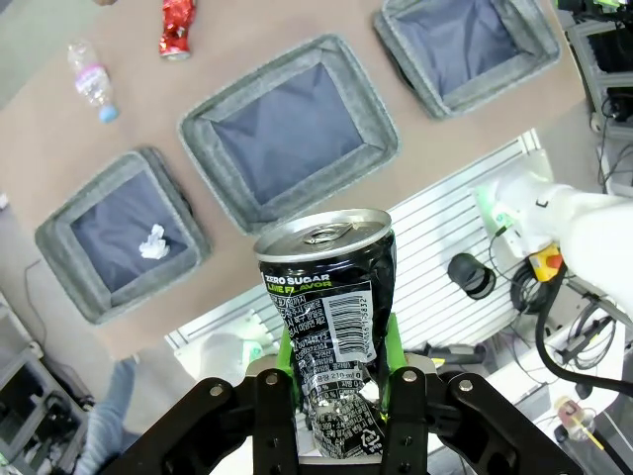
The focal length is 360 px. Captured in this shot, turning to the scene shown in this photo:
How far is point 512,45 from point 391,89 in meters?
0.276

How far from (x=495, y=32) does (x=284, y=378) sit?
0.701 meters

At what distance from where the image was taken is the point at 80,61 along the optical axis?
459mm

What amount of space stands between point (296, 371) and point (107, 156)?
0.607 m

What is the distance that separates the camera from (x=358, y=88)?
1.745 feet

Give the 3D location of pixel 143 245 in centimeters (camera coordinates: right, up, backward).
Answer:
(-31.2, -0.6, -58.5)

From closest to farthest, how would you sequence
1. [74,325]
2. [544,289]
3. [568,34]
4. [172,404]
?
[544,289]
[568,34]
[74,325]
[172,404]

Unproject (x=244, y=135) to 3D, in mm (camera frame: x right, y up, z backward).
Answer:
(-123, 176, -563)

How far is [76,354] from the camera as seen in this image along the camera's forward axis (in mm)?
1643

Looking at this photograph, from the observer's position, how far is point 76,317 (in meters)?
1.581

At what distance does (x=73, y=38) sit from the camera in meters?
0.475

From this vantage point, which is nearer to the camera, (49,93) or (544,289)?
(49,93)

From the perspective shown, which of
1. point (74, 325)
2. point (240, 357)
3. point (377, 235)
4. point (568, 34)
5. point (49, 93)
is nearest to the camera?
point (377, 235)

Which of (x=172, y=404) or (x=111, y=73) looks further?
(x=172, y=404)

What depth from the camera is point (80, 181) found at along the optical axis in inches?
22.09

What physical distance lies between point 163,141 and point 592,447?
1.387 m

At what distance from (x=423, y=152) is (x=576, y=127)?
4.930ft

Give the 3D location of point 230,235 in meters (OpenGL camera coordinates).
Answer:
(-0.156, 0.013, -0.618)

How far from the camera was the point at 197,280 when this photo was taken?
637 millimetres

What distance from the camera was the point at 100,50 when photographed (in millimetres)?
493

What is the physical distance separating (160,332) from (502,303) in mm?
850

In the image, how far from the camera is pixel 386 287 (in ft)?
0.387

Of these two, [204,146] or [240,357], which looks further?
[240,357]
